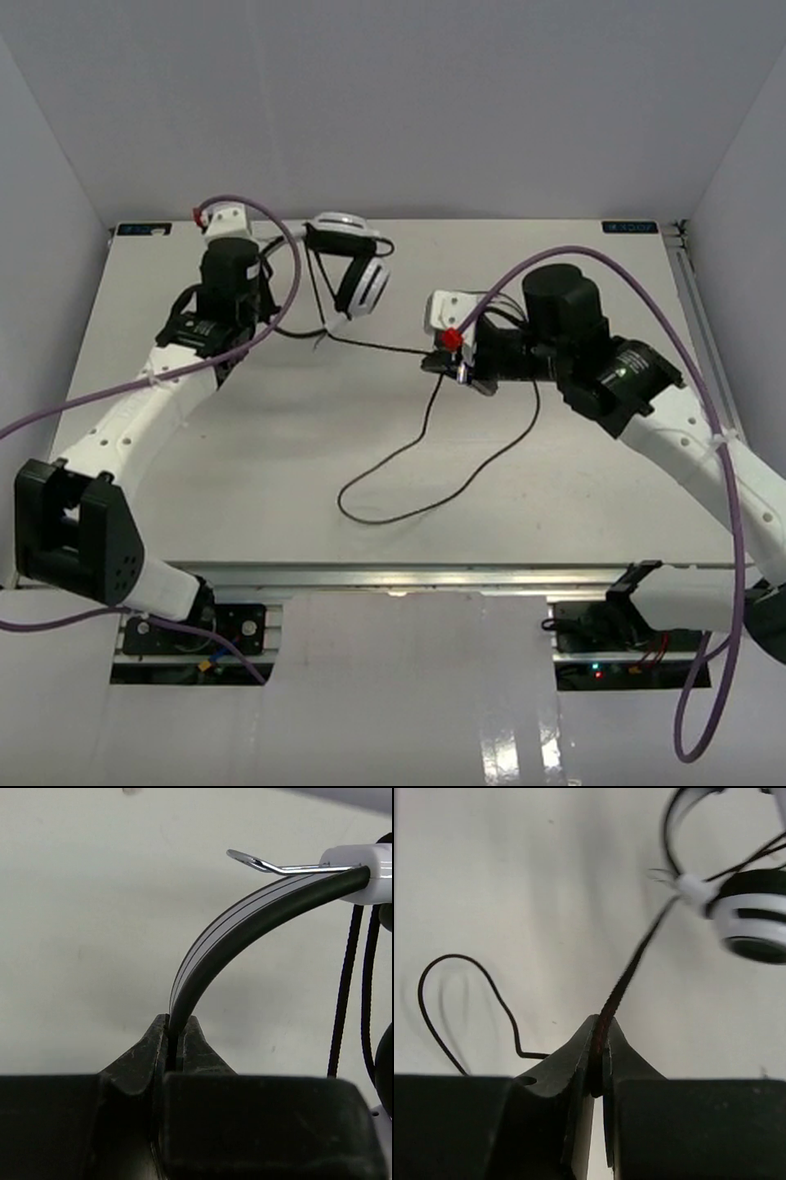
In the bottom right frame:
Estimate the camera's range to the point at (773, 1040).
(a) 6.5 centimetres
(b) 50.0 centimetres
(c) 25.3 centimetres
(d) 12.8 centimetres
b
For the log: distance between the earcup at (770, 919) and the point at (741, 845)?
(a) 67.4 centimetres
(b) 45.8 centimetres
b
Depth of the earcup at (770, 919) from the viewer?
(a) 35.9 centimetres
(b) 14.7 centimetres
(c) 56.2 centimetres
(d) 23.0 centimetres
d
closer one? the point at (771, 921) / the point at (613, 1070)
(a) the point at (771, 921)
(b) the point at (613, 1070)
b
Identify whichever of the point at (741, 845) and the point at (597, 1166) lies farther from the camera.
(a) the point at (741, 845)
(b) the point at (597, 1166)
a
Checking: how far is the point at (439, 1010) from my camera right now?
(a) 39.3 centimetres
(b) 18.4 centimetres
a
